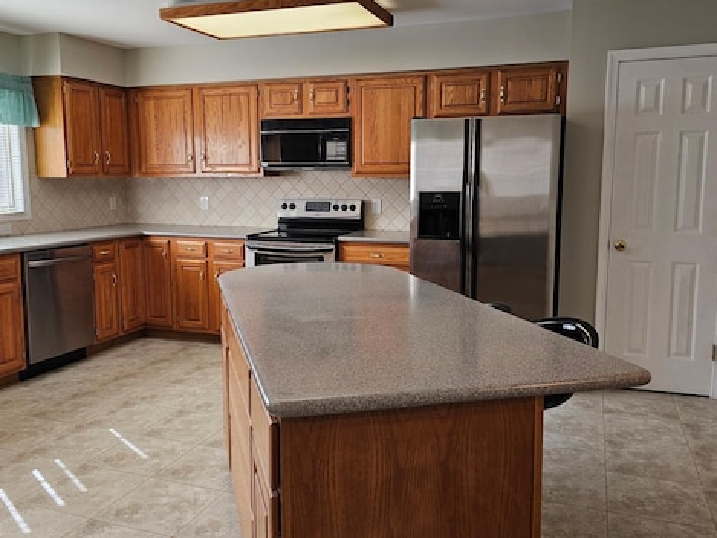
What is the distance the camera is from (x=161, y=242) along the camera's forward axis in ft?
17.1

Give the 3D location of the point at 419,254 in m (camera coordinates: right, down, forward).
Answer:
(0.40, -0.09, 4.27)

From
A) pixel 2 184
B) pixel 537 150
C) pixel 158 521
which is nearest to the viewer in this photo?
pixel 158 521

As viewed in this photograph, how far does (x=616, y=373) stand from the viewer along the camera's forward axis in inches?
61.7

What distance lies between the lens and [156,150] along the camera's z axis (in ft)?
17.9

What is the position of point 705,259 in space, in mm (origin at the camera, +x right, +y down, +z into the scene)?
(2037, -59, 3929)

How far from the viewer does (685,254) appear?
3962 mm

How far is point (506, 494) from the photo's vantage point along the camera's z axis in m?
1.58

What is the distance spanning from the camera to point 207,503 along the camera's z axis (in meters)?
2.69

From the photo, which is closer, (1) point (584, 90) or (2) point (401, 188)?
(1) point (584, 90)

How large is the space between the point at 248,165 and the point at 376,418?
4.02m

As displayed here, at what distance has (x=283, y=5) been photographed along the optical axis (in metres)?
3.38

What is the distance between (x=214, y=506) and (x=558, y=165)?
8.86 ft

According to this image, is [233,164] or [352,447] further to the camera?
[233,164]

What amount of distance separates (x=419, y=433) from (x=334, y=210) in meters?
3.89

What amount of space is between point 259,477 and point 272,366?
0.31m

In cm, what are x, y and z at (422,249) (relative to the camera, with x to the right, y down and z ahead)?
(41, -12, 425)

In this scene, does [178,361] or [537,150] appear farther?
[178,361]

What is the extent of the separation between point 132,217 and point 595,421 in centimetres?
432

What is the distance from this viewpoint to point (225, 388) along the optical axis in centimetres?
290

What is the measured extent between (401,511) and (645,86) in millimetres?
3300

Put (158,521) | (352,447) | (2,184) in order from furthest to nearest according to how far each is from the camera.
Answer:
(2,184)
(158,521)
(352,447)

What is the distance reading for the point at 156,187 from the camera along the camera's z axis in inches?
230
